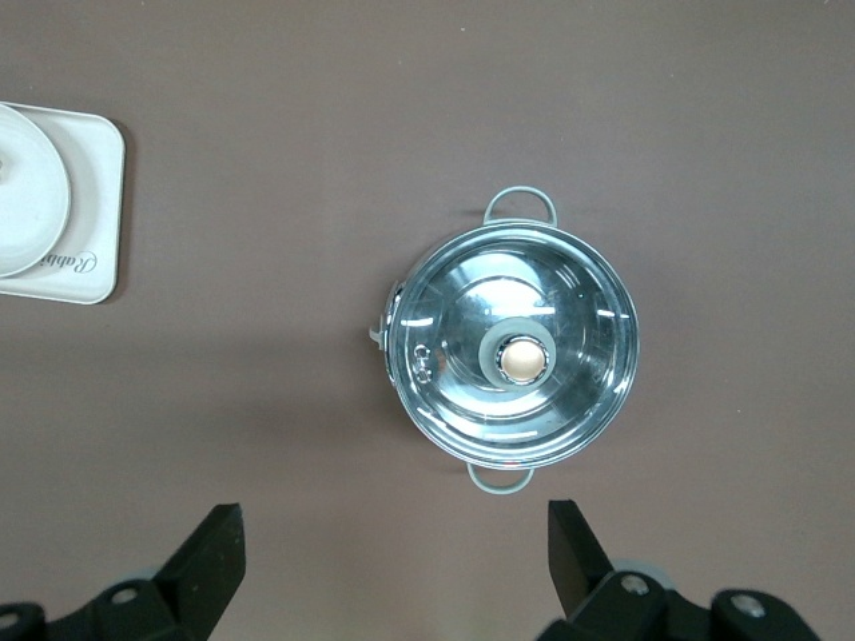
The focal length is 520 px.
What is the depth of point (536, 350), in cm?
44.6
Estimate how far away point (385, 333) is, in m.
0.525
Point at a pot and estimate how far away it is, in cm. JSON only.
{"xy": [505, 337], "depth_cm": 45.3}
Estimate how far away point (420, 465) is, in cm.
65.2
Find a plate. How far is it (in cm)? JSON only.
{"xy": [34, 179], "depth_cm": 59.9}
